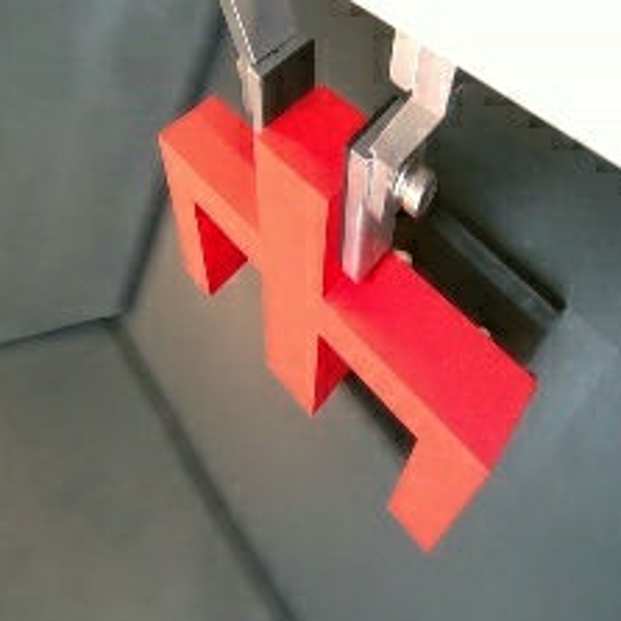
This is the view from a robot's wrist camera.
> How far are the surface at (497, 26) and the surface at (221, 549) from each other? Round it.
Close to 32 centimetres.
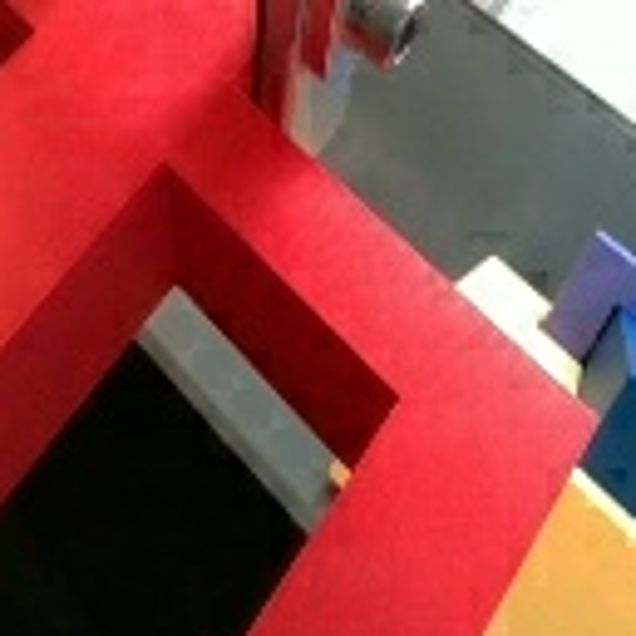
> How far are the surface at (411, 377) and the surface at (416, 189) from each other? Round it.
Close to 47 centimetres.
